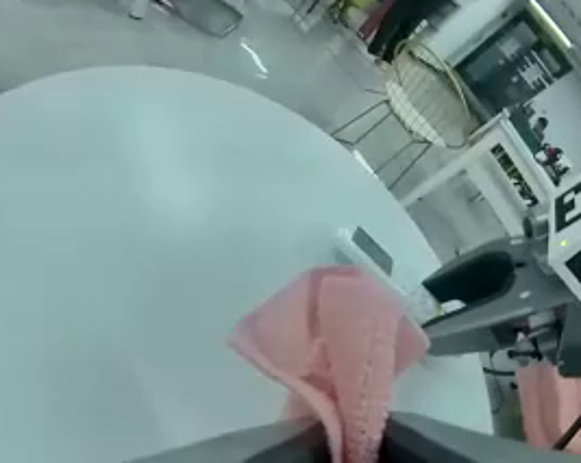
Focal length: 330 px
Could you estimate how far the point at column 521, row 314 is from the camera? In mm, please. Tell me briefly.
The camera is 188 mm from the point at column 521, row 314.
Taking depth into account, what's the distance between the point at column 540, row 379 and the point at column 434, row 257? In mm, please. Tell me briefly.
About 1343 mm.
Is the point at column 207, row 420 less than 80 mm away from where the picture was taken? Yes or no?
No.
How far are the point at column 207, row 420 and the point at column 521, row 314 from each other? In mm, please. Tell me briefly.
Just about 209 mm.
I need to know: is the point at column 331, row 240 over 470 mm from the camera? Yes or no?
No.
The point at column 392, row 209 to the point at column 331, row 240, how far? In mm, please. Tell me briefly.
Estimated: 144 mm.
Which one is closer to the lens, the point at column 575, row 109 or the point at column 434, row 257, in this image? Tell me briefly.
the point at column 434, row 257
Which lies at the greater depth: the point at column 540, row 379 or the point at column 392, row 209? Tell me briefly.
The point at column 540, row 379, it's more distant.
